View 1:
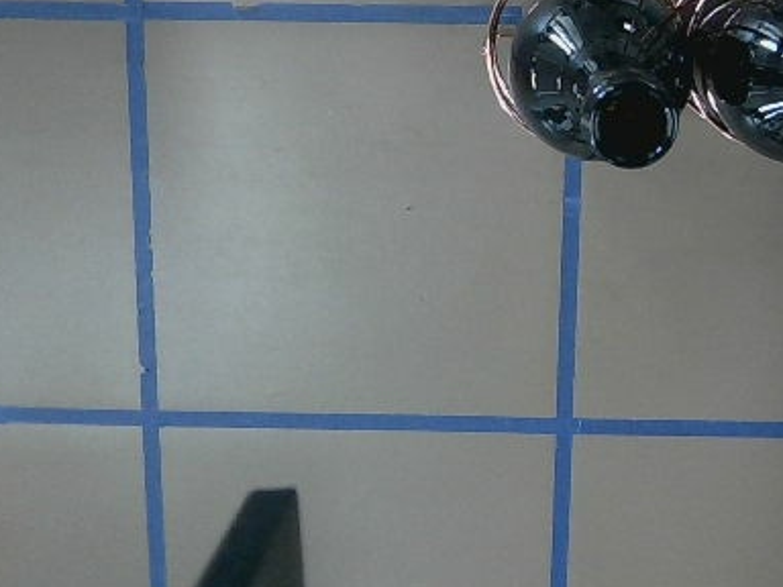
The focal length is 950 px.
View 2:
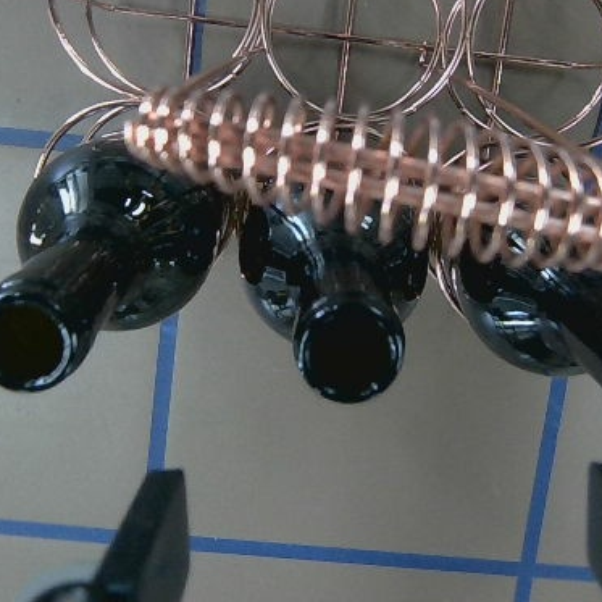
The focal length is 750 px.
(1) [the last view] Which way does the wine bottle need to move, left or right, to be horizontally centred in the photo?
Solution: Right.
